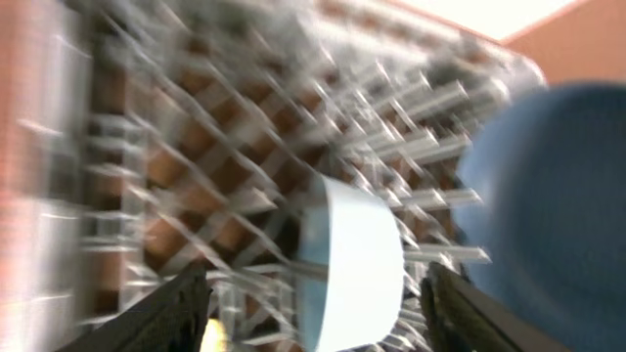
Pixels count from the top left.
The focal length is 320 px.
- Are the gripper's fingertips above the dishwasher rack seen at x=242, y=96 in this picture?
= no
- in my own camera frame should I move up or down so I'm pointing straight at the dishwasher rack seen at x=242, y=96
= up
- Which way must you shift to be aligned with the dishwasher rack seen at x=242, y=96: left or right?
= left
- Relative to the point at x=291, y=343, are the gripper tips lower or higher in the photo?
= higher
